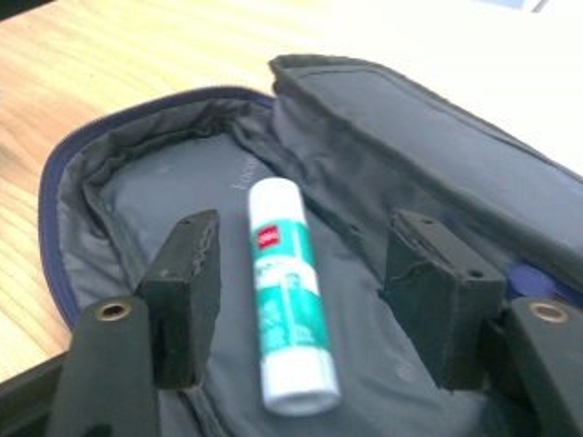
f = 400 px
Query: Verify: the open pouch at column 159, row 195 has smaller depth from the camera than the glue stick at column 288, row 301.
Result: No.
